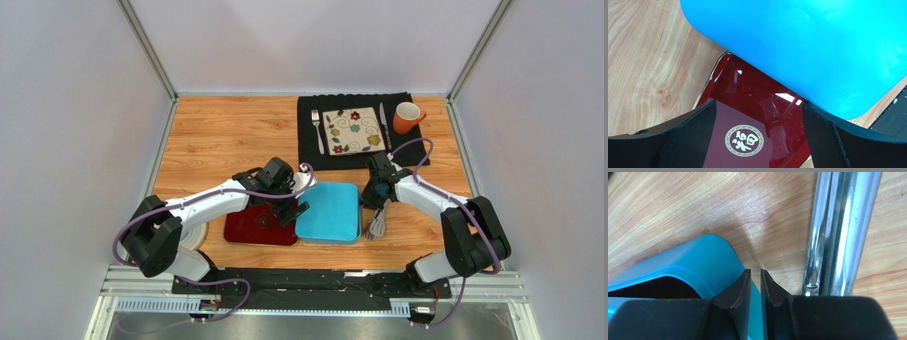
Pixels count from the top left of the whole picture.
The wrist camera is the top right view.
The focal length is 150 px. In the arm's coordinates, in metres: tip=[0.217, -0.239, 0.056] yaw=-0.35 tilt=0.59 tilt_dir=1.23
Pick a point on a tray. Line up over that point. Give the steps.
Tray: at (748, 87)
Where the gripper would land: (759, 90)
Gap right in the image ≈ -0.014 m
Gap up in the image ≈ 0.003 m
Image right, in the arm's axes = (cos(yaw), sin(yaw)) = (cos(-0.35), sin(-0.35)) = (0.939, -0.343)
Image up, in the arm's axes = (-sin(yaw), cos(yaw)) = (0.343, 0.939)
Move = gap right × image right + gap up × image up = -0.014 × (0.939, -0.343) + 0.003 × (0.343, 0.939) = (-0.012, 0.008) m
Target = tip + move = (0.217, -0.239) + (-0.012, 0.008) = (0.205, -0.231) m
Length of the move = √((-0.012)² + 0.008²) = 0.014 m
Lined up to begin with (within 0.02 m)? 0.014 < 0.02, so yes
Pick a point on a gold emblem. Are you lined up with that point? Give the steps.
Gold emblem: at (744, 140)
Where the gripper would land: (759, 90)
Gap right in the image ≈ -0.021 m
Gap up in the image ≈ -0.078 m
Image right, in the arm's axes = (cos(yaw), sin(yaw)) = (cos(-0.35), sin(-0.35)) = (0.939, -0.343)
Image up, in the arm's axes = (-sin(yaw), cos(yaw)) = (0.343, 0.939)
Move = gap right × image right + gap up × image up = -0.021 × (0.939, -0.343) + (-0.078) × (0.343, 0.939) = (-0.046, -0.066) m
Target = tip + move = (0.217, -0.239) + (-0.046, -0.066) = (0.171, -0.305) m
Length of the move = √((-0.046)² + (-0.066)²) = 0.080 m
Lined up (within 0.02 m)? 0.080 ≥ 0.02, so no
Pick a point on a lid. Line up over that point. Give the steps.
Lid: at (804, 45)
Where the gripper would land: (759, 90)
Gap right in the image ≈ 0.031 m
Gap up in the image ≈ 0.057 m
Image right, in the arm's axes = (cos(yaw), sin(yaw)) = (cos(-0.35), sin(-0.35)) = (0.939, -0.343)
Image up, in the arm's axes = (-sin(yaw), cos(yaw)) = (0.343, 0.939)
Move = gap right × image right + gap up × image up = 0.031 × (0.939, -0.343) + 0.057 × (0.343, 0.939) = (0.049, 0.043) m
Target = tip + move = (0.217, -0.239) + (0.049, 0.043) = (0.266, -0.196) m
Length of the move = √(0.049² + 0.043²) = 0.065 m
Lined up to begin with (within 0.02 m)? 0.065 ≥ 0.02, so no
